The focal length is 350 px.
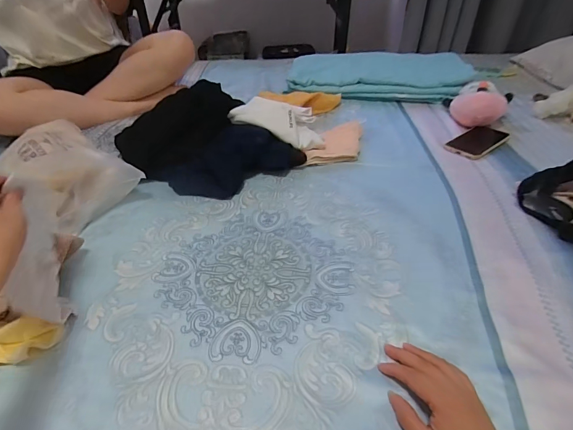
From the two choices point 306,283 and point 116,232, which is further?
point 116,232

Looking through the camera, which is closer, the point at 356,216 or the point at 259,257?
the point at 259,257

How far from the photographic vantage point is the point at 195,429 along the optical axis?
35.9cm

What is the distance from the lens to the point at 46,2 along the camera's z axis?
87.9 cm

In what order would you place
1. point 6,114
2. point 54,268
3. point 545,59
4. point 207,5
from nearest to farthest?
point 54,268, point 6,114, point 545,59, point 207,5

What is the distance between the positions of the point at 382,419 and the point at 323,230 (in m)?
0.28

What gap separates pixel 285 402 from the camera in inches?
15.21

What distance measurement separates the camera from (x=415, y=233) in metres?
0.58

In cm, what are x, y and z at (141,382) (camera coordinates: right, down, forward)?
(-16.6, 19.1, 39.4)

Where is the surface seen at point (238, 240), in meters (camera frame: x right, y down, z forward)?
(-0.078, 0.040, 0.564)

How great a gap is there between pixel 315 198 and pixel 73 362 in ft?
1.44

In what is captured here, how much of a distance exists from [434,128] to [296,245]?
49.9cm

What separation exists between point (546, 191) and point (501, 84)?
608mm

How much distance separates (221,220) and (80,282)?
233 millimetres

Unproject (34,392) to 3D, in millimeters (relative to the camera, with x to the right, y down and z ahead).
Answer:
(-287, 202, 387)

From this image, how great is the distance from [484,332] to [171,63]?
0.99m

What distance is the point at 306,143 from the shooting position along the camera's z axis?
73.5cm

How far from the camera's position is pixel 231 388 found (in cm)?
39.1

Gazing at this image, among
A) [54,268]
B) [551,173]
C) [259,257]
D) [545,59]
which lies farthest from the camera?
[545,59]

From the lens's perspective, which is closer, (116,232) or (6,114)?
(116,232)

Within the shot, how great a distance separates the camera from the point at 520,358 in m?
0.43

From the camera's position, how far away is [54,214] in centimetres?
56.6

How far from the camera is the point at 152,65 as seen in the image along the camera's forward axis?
39.66 inches
